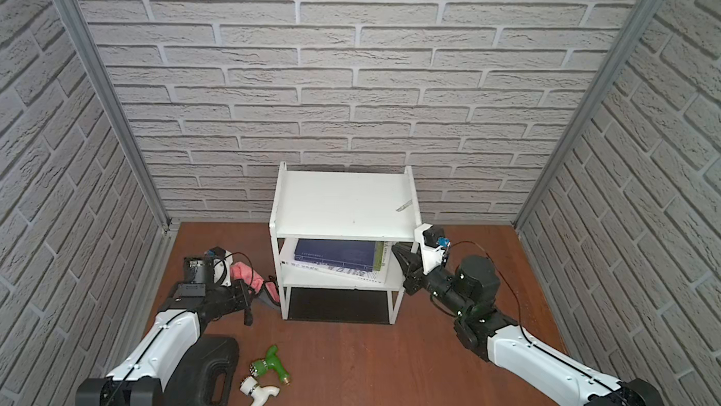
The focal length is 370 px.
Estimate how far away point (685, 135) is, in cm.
69.3
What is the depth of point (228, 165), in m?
1.10
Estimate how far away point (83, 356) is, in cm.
85.8
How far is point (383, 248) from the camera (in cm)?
90.5
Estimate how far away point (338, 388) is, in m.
0.89
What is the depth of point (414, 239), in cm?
70.0
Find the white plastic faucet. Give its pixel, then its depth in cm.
(258, 394), 86.0 cm
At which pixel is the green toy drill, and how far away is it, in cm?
(258, 368), 88.3 cm
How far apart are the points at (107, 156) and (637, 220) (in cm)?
124.5
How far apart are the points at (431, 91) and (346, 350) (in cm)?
68.2
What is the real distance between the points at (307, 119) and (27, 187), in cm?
63.1
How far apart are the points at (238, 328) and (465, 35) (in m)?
0.88
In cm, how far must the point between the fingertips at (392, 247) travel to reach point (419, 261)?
10.5
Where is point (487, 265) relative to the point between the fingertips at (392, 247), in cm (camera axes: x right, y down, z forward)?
13.0, 3.6, -16.4
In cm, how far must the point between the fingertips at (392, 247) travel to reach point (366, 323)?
27.6
